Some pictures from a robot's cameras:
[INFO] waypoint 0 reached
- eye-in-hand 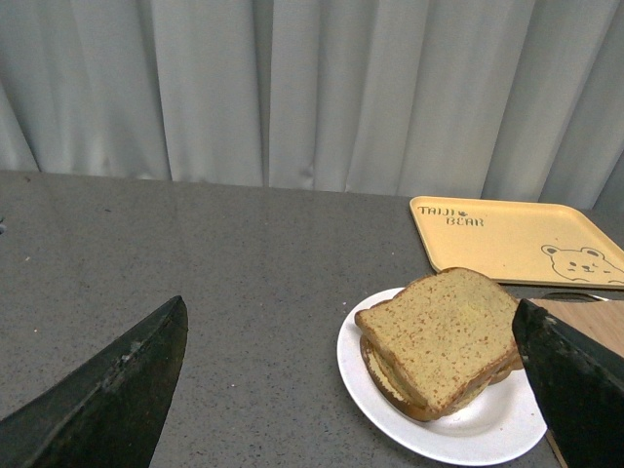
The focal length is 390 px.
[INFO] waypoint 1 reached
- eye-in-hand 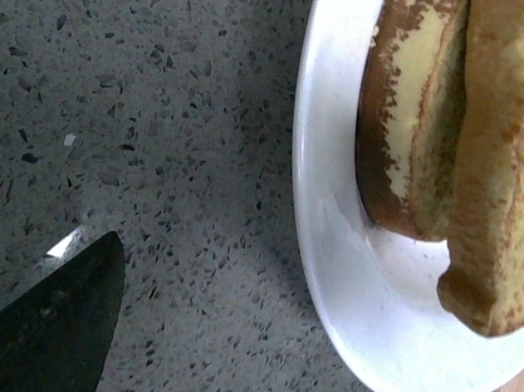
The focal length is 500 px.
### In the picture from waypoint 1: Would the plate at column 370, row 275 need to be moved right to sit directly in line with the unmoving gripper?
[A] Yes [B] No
B

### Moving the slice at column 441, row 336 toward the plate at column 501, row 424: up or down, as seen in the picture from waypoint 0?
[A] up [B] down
B

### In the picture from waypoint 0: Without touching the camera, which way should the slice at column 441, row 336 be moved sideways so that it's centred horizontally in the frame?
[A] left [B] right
A

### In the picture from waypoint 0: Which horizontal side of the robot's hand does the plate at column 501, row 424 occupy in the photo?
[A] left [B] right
B

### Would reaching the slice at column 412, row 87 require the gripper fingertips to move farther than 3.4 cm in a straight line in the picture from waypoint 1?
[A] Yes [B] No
A

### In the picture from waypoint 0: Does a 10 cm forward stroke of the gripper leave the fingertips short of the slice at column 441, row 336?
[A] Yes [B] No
A

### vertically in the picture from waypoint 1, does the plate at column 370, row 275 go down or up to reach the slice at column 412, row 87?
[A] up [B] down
A

